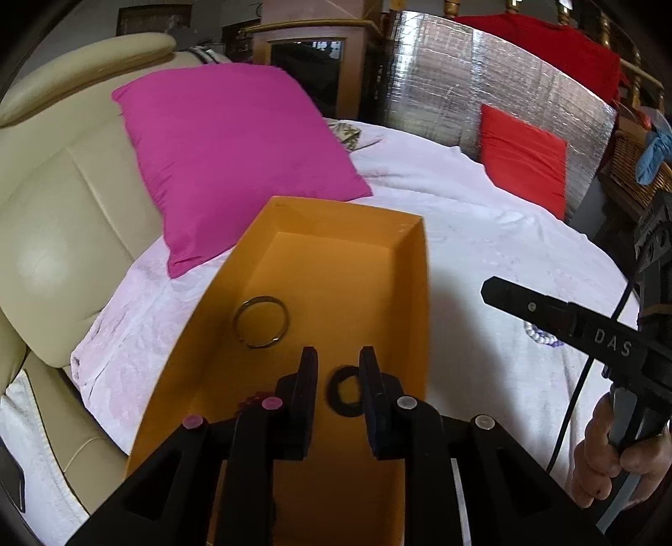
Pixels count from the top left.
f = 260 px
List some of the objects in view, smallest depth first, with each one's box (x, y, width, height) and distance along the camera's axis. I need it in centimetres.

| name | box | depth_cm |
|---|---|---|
| black ring | [326, 365, 37, 53] | 20.8 |
| pink pillow | [112, 63, 259, 215] | 28.3 |
| orange box | [127, 197, 301, 349] | 31.1 |
| red pillow | [480, 104, 87, 116] | 65.9 |

